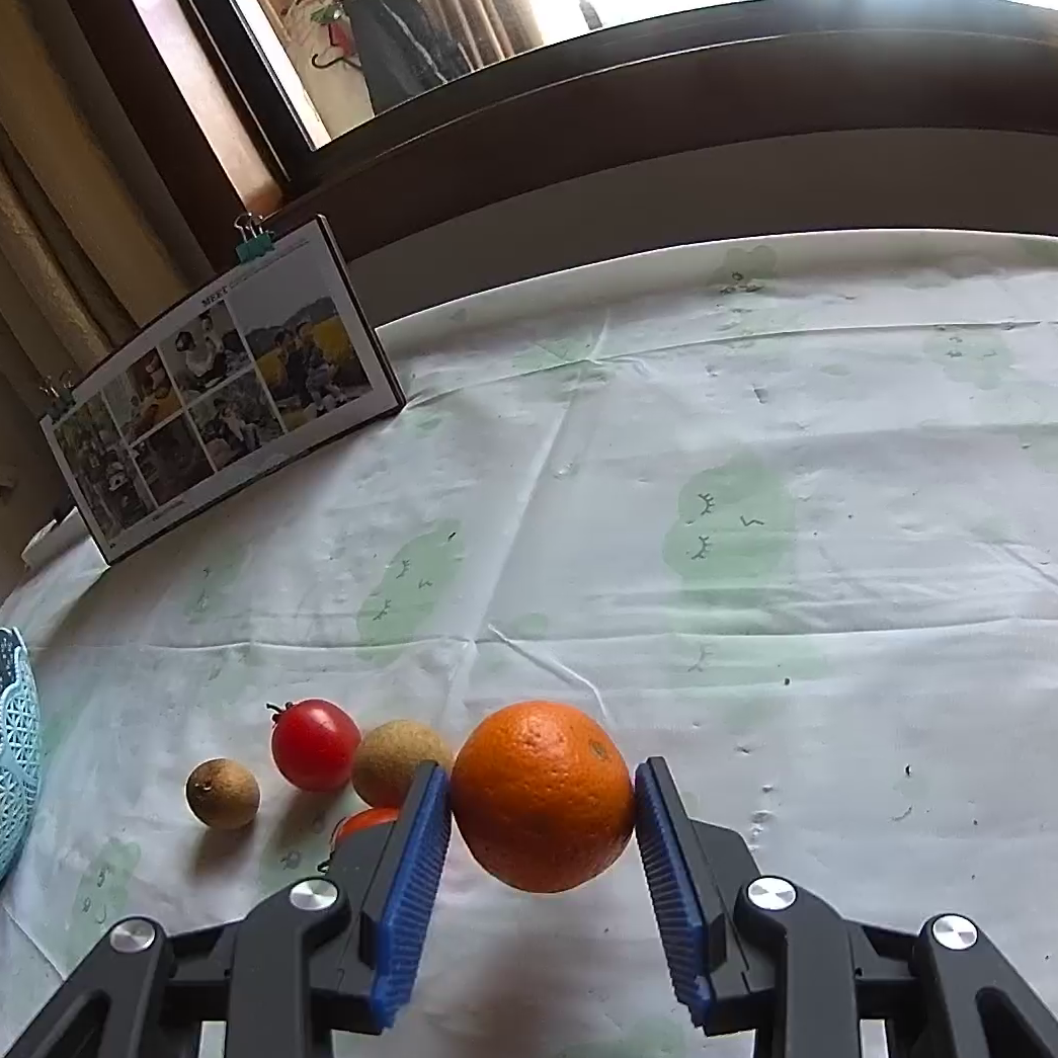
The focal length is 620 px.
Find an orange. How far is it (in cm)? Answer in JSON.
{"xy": [539, 779], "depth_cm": 11.0}
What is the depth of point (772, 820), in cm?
13.1
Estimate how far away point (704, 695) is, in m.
0.162
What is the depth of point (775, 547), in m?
0.187
